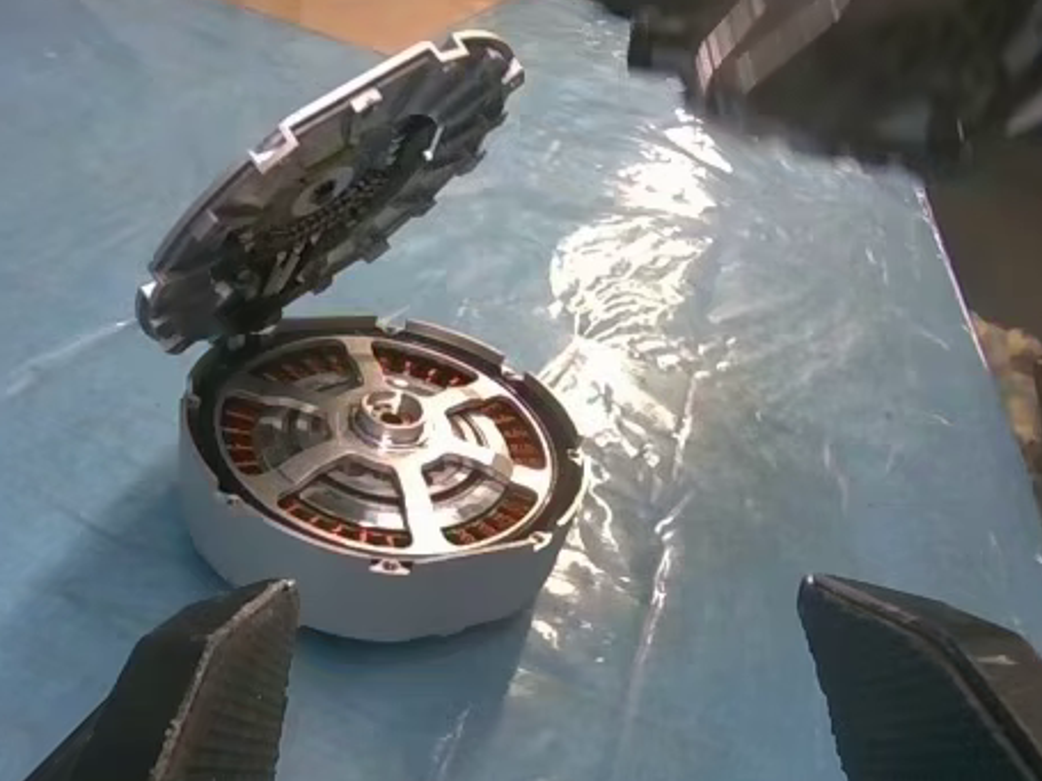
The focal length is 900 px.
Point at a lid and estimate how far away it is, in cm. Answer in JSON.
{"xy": [358, 163], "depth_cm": 18.5}
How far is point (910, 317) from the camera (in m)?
0.411
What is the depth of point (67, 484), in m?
0.215
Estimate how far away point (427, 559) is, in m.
0.178
